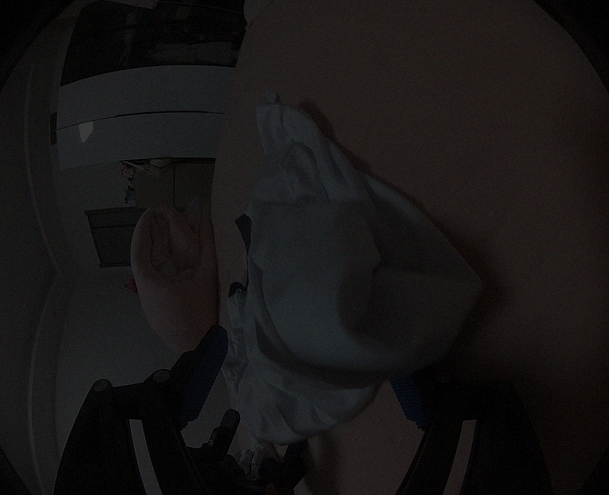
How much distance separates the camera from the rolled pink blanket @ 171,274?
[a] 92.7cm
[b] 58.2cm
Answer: a
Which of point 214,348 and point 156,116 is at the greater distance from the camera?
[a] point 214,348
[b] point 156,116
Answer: b
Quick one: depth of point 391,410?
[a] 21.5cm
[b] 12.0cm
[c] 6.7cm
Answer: b
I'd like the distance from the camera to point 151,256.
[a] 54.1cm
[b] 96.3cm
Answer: b
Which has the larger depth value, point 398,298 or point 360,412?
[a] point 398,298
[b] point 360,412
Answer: b
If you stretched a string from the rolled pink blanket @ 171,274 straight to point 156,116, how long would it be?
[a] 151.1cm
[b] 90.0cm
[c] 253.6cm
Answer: a
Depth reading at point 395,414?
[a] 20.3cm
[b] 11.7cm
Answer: b
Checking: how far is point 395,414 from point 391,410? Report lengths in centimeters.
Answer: 0.4cm
